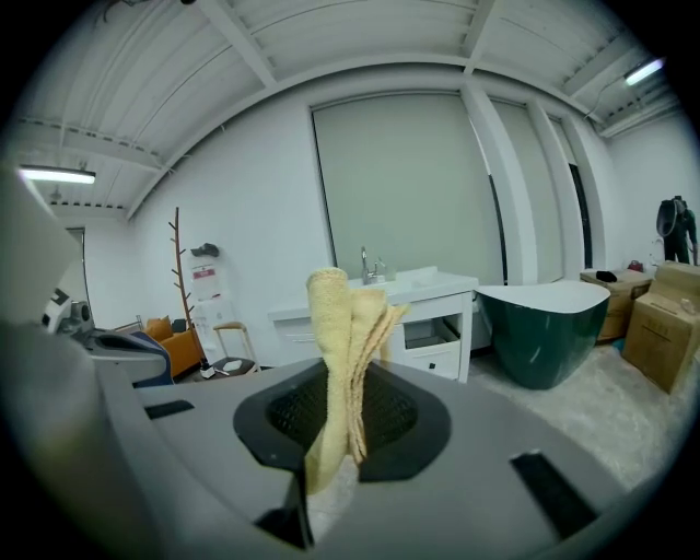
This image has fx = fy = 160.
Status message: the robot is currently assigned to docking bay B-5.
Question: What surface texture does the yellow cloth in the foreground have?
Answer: Soft, fuzzy, towel-like texture

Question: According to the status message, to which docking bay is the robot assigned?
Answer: Docking bay B-5

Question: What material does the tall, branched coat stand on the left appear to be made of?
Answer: The coat stand appears to be made of wood.

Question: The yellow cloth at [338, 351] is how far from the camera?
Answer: approximately 3.6 in

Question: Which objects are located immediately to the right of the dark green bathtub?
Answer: Brown boxes

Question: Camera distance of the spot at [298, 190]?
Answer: approximately 47.6 in

